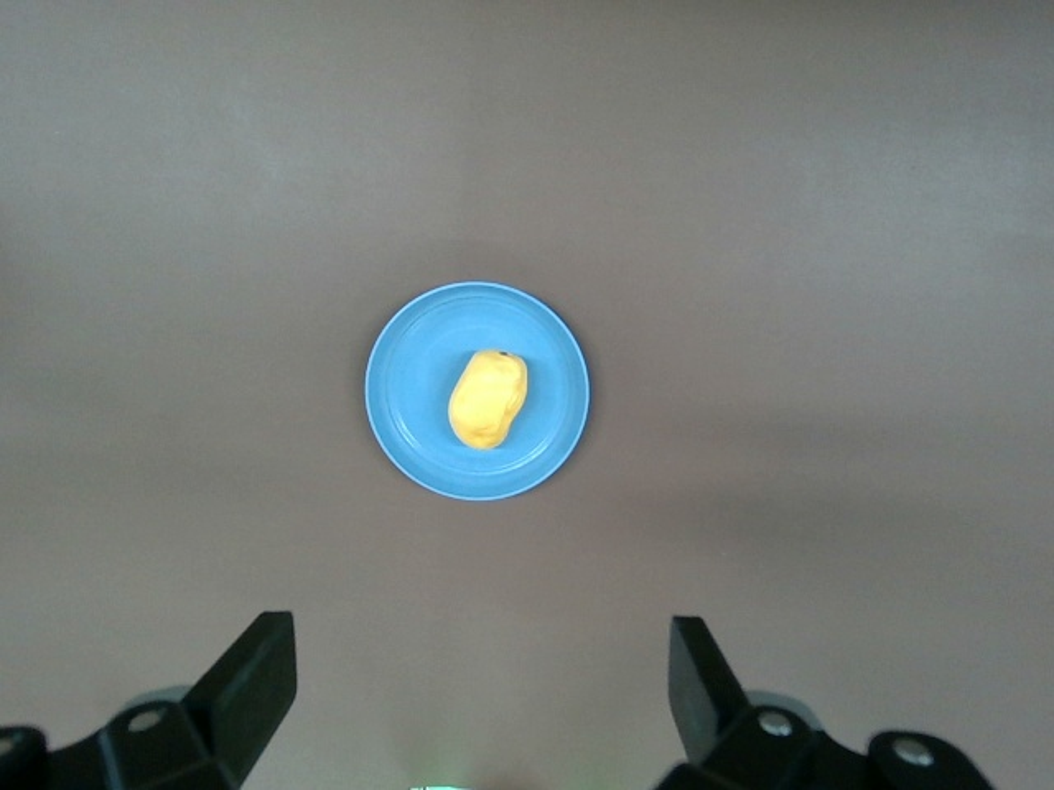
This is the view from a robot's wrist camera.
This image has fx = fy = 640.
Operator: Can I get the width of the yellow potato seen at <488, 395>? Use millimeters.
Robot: 56
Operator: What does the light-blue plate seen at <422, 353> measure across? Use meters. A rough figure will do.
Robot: 0.20
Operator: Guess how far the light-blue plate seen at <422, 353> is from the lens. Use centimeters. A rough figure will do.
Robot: 58
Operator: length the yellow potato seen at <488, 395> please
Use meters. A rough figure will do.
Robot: 0.09
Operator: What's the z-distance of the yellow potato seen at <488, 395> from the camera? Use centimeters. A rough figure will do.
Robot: 54
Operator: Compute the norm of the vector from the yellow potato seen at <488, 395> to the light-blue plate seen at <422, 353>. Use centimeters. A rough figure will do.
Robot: 8
